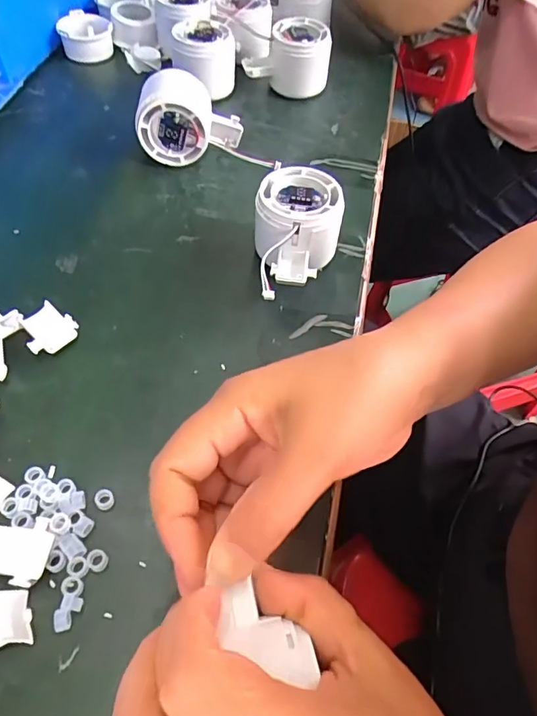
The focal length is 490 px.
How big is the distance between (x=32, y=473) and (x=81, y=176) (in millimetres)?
259

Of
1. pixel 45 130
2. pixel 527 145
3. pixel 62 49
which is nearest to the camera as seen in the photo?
pixel 45 130

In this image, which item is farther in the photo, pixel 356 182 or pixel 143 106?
pixel 356 182

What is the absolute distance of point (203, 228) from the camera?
1.209 ft

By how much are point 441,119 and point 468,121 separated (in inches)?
4.74

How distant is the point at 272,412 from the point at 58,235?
245 mm

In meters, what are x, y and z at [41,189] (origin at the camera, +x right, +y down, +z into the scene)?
(-0.179, -0.134, 0.389)

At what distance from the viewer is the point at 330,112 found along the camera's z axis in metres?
0.47

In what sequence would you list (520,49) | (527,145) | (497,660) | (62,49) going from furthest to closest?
(527,145)
(520,49)
(62,49)
(497,660)

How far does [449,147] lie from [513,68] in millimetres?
155

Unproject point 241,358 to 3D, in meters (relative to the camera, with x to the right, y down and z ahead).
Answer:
(-0.017, 0.000, 0.304)

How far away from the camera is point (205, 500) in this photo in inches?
8.65

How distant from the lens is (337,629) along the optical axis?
0.18m

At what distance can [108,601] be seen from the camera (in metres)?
0.23

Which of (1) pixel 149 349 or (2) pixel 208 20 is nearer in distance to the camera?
(1) pixel 149 349

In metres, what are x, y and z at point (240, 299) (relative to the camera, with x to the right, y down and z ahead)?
(-0.019, -0.040, 0.331)

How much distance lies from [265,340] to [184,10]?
36.3 cm

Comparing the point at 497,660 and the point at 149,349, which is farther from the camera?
the point at 497,660

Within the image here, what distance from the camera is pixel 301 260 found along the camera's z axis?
1.070 ft

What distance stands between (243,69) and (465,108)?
52.6cm

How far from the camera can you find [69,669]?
210 mm

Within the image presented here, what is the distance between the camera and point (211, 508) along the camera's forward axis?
0.22 metres

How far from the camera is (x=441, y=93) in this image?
206.8cm
